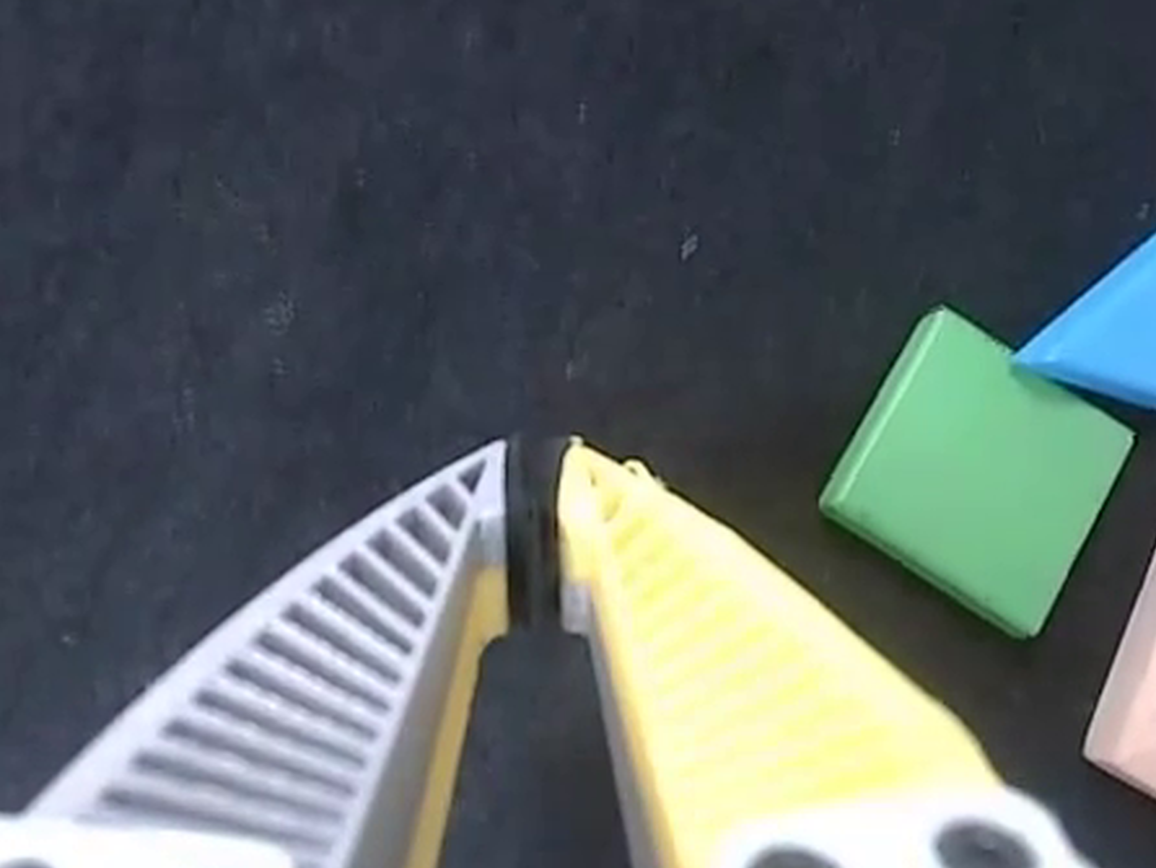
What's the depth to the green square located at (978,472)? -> 6.7in
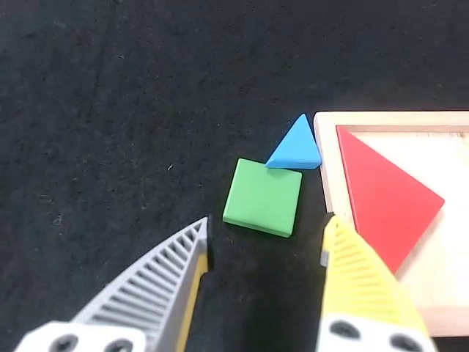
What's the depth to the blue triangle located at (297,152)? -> 7.2in
